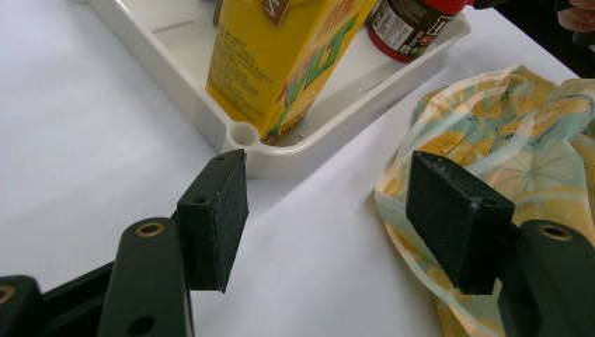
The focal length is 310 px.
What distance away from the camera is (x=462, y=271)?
0.076 m

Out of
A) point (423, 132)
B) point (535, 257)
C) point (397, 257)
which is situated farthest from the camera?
point (423, 132)

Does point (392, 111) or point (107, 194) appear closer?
point (107, 194)

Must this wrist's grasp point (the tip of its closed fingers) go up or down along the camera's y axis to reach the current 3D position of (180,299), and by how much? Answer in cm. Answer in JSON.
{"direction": "down", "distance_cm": 1.9}

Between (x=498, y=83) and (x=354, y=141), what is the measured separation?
0.488 ft

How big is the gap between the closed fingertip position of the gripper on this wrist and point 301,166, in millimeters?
89

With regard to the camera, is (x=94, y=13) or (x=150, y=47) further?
(x=94, y=13)

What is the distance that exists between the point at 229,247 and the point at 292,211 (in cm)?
10.1

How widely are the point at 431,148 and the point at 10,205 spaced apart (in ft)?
0.740

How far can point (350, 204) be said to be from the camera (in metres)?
0.199

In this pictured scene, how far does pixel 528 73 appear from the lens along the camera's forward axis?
0.894ft

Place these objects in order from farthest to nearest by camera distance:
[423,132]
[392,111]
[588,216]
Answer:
[392,111] → [423,132] → [588,216]

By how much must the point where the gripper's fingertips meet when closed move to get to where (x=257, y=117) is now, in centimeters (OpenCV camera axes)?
(-2.9, -2.7, 3.6)

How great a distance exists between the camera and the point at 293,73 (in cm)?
12.9

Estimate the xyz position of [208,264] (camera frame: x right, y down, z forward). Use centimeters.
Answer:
(-2.1, 2.3, 7.3)

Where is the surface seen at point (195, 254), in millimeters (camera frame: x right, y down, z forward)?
(-24, 21, 72)

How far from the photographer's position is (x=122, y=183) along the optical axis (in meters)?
0.155

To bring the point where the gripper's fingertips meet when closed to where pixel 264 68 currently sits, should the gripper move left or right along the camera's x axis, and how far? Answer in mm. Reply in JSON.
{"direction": "left", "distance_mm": 23}

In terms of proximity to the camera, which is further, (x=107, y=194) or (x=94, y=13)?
(x=94, y=13)

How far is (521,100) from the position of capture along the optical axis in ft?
0.921

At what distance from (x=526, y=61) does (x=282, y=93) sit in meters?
0.453

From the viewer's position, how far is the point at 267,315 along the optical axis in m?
0.150

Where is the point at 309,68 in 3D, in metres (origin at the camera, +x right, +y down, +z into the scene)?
(0.006, -0.049, 0.147)

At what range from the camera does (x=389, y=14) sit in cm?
28.2

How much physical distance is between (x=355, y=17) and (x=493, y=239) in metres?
0.114

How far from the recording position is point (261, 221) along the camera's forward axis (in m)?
0.172

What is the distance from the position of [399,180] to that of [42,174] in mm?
193
